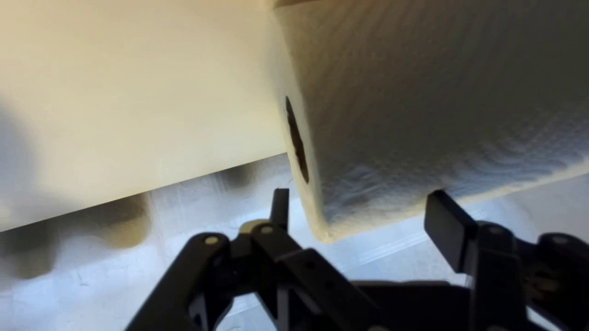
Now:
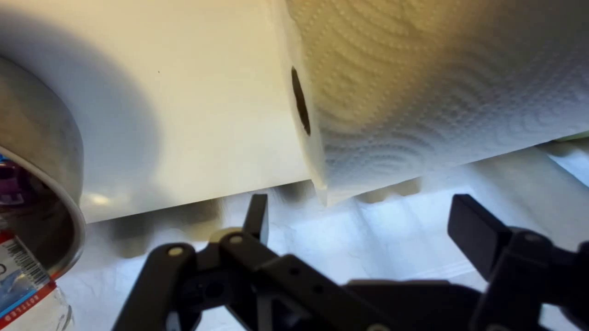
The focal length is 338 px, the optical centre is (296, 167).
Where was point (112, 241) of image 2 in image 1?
[3, 256]
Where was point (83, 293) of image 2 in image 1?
out of view
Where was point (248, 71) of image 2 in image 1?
[147, 37]
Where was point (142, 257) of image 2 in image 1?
[49, 275]
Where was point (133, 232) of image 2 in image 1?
[32, 243]
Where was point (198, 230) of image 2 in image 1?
[121, 233]
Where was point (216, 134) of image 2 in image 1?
[118, 124]
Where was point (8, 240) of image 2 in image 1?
out of view
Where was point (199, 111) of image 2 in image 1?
[80, 97]
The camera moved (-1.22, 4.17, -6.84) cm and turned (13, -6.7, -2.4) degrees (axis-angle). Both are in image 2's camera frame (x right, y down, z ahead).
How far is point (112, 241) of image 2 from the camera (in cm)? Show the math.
Same point in image 1: (3, 256)
Lens distortion: small
With the camera's turn undone = (3, 256) rotated by (-13, 6.7, 2.4) degrees = (41, 320)
Disparity in y = 320 - 241 = 79 px
Pixels from centre = 320 - 167 = 153 px
Depth = (focal length * move down - pixels from centre * move ahead) / disparity = (338 * 4.17 - 153 * (-6.84)) / 79 = (1409.46 - (-1046.52)) / 79 = 2455.98 / 79 = 31.1 cm
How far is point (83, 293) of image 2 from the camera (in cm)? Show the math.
Same point in image 1: out of view, so can't triangulate
Depth by eye ~ 28.2 cm
